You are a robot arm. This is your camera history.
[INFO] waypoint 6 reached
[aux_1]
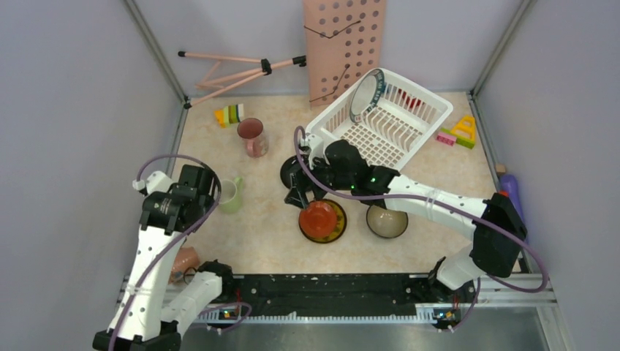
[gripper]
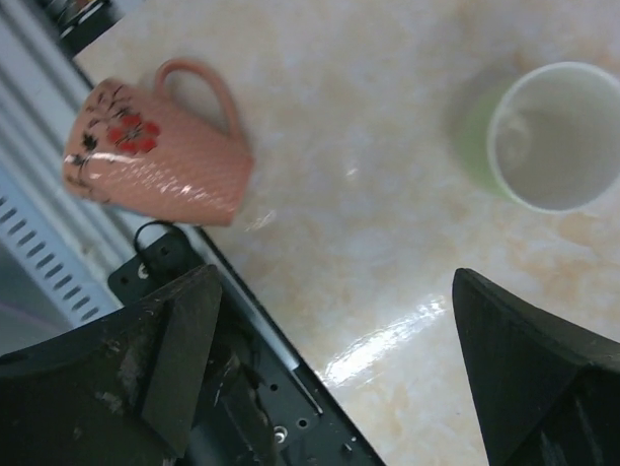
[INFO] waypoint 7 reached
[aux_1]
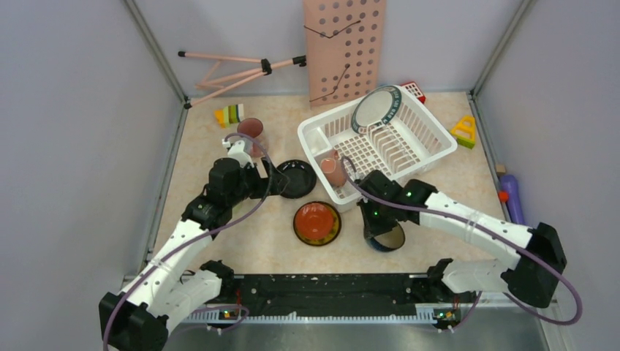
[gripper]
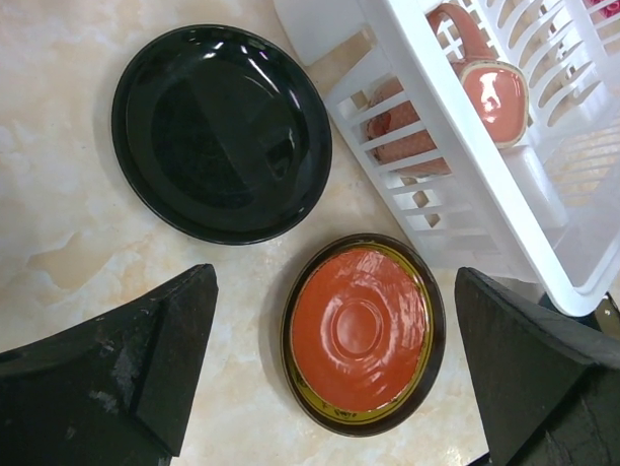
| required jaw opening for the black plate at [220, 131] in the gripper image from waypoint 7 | 15.0 centimetres. |
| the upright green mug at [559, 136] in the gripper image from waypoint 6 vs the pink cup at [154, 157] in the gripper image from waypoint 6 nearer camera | The pink cup. |
